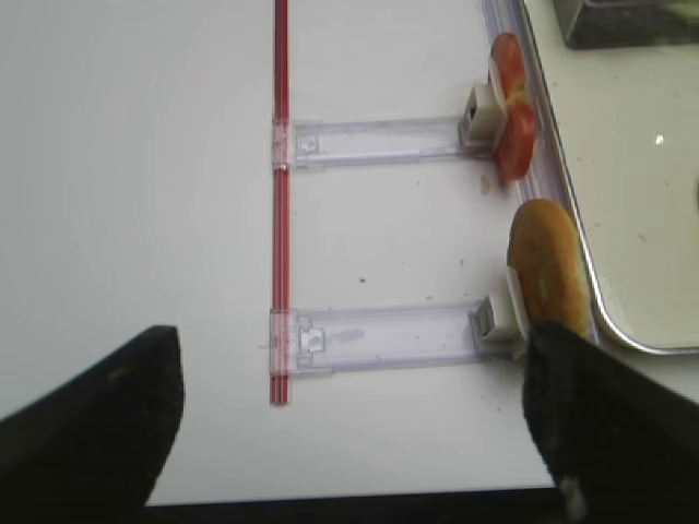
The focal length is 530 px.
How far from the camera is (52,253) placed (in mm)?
349

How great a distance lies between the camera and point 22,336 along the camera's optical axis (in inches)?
12.87

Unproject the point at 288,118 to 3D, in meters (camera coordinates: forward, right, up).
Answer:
(0.389, -0.045, 0.086)

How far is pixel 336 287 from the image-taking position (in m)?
0.335

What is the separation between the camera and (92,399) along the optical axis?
85mm

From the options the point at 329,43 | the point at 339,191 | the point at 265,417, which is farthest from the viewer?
the point at 329,43

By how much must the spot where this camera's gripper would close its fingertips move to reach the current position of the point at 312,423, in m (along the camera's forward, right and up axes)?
(0.181, -0.022, -0.077)

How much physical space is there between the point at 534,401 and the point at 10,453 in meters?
0.094

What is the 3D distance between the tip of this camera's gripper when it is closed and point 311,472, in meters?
0.199

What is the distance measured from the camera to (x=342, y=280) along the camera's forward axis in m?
0.338

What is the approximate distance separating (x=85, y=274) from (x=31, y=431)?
0.295 m

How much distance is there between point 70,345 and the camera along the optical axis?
0.324 meters

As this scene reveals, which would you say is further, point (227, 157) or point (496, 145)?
point (227, 157)

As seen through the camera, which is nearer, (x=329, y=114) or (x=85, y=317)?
(x=85, y=317)

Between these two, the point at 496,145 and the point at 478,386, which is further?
the point at 496,145

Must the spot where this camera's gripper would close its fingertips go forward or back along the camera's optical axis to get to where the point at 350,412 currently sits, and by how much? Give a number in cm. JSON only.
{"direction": "forward", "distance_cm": 18.3}

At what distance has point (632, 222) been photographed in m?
0.348

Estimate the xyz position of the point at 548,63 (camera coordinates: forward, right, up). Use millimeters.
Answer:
(402, 148, 129)

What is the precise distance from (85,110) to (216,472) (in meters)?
0.271

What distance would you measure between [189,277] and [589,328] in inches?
9.12

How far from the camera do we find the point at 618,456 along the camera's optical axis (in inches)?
3.27

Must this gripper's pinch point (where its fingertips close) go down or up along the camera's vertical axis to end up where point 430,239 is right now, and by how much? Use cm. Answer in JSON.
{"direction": "up", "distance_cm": 2.6}

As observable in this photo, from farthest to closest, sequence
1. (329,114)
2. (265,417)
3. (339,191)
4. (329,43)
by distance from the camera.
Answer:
(329,43)
(329,114)
(339,191)
(265,417)

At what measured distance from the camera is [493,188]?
14.30 inches

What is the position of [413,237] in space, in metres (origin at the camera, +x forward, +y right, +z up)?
(0.349, 0.041, 0.000)

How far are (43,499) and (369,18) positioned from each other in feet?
1.368

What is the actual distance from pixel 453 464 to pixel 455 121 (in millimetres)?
227
